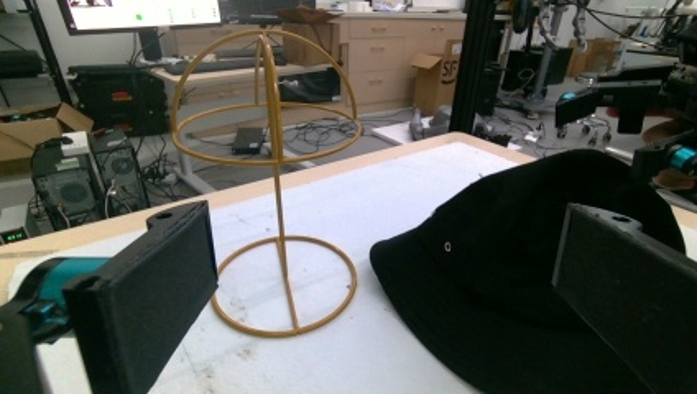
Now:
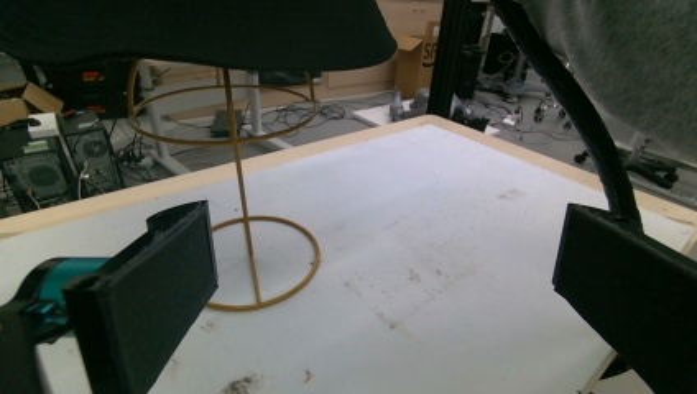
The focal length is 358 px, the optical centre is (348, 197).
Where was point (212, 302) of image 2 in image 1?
[247, 326]
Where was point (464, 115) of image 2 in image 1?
[485, 132]
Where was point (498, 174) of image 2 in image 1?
hidden
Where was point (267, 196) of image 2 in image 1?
[297, 215]
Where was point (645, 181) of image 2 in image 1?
[682, 200]
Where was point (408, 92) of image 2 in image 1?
[427, 109]
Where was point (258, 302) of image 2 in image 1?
[296, 328]
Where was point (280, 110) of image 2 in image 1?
[299, 128]
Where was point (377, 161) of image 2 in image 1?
[408, 179]
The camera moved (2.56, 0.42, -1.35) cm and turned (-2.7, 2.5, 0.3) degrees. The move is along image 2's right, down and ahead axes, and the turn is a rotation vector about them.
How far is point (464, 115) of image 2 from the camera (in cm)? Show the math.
Match in image 1: (485, 132)
Lens distortion: small
With the camera's turn undone = (485, 132) rotated by (2.7, -2.5, -0.3) degrees = (468, 115)
Disparity in x = 468 − 464 = 4 px, too small to triangulate
Estimated depth ≈ 251.4 cm
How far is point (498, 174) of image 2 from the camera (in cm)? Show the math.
Match in image 1: hidden, so can't triangulate
Estimated depth ≈ 62.9 cm
